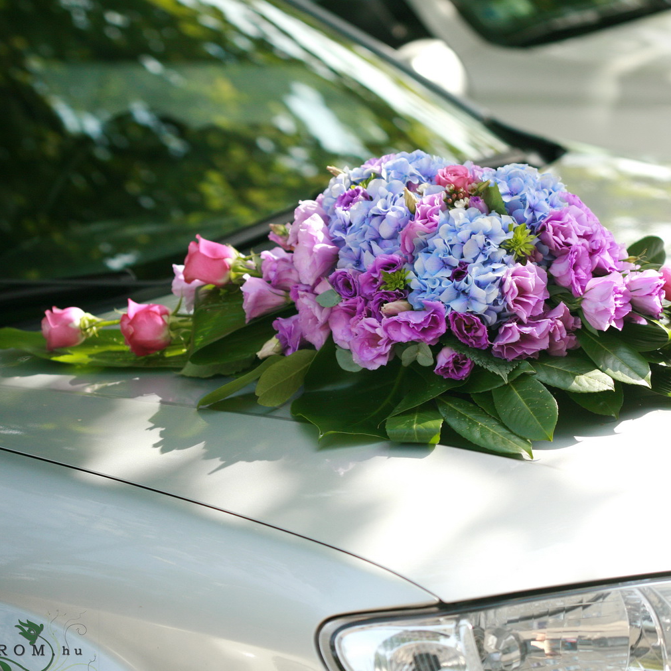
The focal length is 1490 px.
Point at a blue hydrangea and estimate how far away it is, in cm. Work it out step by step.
Pixel: (466, 257)
Opposite edges: (444, 305), (490, 212)
Span in the image = sqrt((490 - 444)^2 + (305 - 212)^2) = 104 px
True span ≈ 9.2 cm
Distance from the camera = focal length * true span / span in the image = 1490 * 9.2 / 104 = 131.8 cm
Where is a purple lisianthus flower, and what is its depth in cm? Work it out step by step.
Pixel: (417, 324)
Opposite edges: (383, 332), (446, 318)
Span in the image = sqrt((446 - 383)^2 + (332 - 318)^2) = 65 px
True span ≈ 5.6 cm
Distance from the camera = focal length * true span / span in the image = 1490 * 5.6 / 65 = 128.4 cm
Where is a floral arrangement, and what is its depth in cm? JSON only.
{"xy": [441, 315], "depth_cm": 131.6}
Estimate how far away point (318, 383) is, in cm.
136.3
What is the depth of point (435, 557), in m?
1.169
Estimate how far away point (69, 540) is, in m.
1.227
